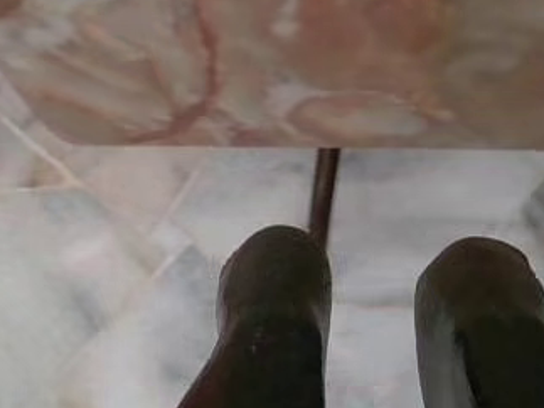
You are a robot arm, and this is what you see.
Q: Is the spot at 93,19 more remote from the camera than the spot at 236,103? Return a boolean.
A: False
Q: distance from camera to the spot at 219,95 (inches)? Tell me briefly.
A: Somewhere near 18.1in.
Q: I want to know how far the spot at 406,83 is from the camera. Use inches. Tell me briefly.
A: It's 16.9in away.
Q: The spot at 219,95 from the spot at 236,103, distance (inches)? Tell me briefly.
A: Straight line: 0.5in.
